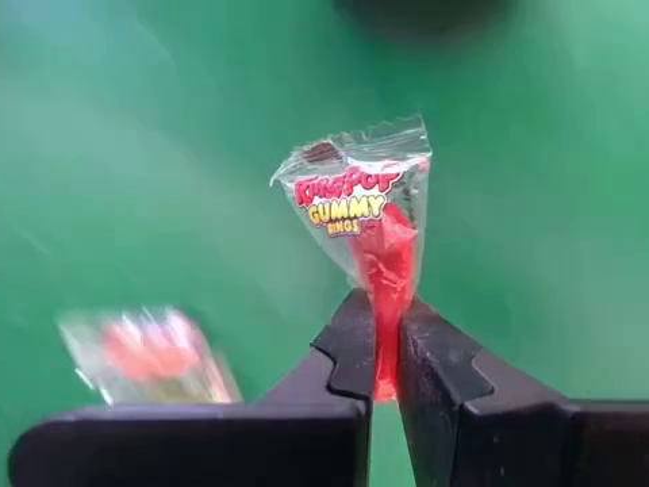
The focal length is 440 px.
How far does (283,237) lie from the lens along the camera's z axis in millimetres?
232

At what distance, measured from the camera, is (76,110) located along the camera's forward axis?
10.58 inches

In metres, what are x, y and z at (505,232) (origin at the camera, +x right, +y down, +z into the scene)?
(0.086, -0.005, 0.203)

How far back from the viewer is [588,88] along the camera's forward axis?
0.642ft

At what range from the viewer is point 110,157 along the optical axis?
261mm

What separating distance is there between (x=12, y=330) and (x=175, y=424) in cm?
29.9

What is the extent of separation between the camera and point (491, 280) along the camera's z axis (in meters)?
0.204

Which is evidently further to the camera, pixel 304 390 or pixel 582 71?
pixel 582 71

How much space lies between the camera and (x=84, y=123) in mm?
267

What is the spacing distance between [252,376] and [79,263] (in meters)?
0.124

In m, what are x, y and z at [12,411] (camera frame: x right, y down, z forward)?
(-0.185, 0.100, 0.272)

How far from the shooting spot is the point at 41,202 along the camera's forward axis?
0.895 feet

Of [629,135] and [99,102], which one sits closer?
[629,135]

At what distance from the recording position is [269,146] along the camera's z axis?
0.775 feet

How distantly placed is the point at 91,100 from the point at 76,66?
0.080ft

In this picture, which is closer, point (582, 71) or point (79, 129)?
point (582, 71)

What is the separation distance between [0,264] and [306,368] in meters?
0.287

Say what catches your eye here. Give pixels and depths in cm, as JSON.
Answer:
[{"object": "red gummy candy", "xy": [373, 215], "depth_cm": 10.1}]
